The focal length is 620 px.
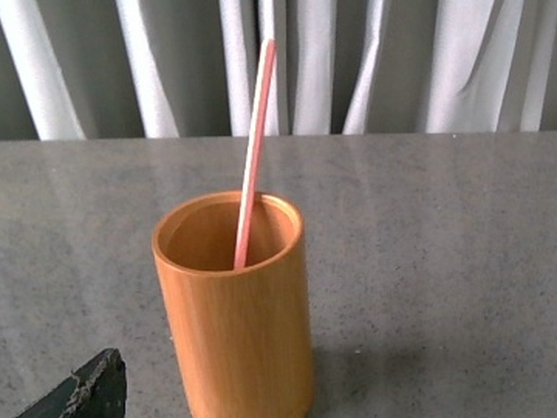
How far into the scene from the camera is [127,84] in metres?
0.743

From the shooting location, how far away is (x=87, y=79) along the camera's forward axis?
0.727 metres

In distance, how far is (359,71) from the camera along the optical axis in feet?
2.245

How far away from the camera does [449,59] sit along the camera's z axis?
0.654 m

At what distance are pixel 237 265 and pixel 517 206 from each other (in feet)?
1.066

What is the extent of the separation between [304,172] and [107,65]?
27.0cm

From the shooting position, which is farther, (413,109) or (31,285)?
(413,109)

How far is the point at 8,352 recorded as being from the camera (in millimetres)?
448

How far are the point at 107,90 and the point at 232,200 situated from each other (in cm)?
44.3

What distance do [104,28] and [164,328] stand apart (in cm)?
39.7

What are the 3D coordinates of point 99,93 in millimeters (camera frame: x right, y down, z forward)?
(-208, -134, 743)

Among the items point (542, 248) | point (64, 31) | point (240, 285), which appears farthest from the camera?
point (64, 31)

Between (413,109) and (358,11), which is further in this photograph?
(413,109)

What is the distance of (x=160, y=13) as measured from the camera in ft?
2.182

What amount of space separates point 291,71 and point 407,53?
131 mm

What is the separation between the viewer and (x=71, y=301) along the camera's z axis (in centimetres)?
49.3

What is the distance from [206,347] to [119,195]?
34.1 cm

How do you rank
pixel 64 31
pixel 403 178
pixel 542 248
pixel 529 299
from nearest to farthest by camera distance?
pixel 529 299
pixel 542 248
pixel 403 178
pixel 64 31

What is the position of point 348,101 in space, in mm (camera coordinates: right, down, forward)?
(81, -123, 707)

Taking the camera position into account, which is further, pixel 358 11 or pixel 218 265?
pixel 358 11

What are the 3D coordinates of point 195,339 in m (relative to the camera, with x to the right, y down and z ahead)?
(-0.043, 0.069, 0.325)

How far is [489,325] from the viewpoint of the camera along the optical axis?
43.4 cm

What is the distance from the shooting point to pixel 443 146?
2.219ft
